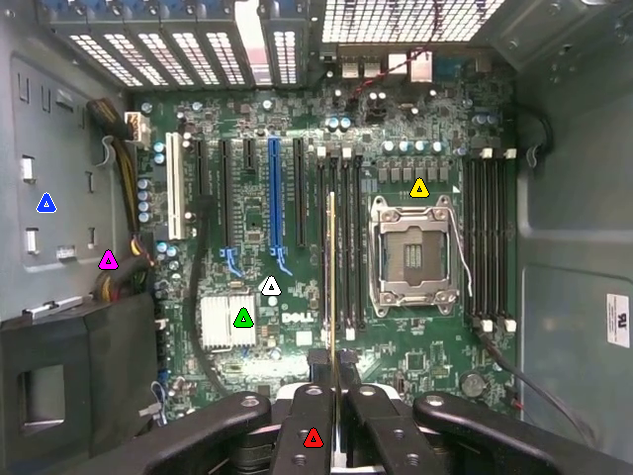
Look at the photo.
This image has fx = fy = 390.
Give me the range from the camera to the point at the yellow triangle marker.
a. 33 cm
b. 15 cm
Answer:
a
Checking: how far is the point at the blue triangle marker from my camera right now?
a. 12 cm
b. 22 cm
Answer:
b
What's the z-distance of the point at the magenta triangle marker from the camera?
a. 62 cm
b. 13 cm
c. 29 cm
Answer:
c
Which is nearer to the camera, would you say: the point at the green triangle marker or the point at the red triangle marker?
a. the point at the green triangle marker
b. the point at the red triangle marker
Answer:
b
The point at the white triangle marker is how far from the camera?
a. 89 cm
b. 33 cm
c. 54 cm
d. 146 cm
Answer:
b
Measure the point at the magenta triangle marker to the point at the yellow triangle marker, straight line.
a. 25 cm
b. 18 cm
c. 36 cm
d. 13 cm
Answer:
a
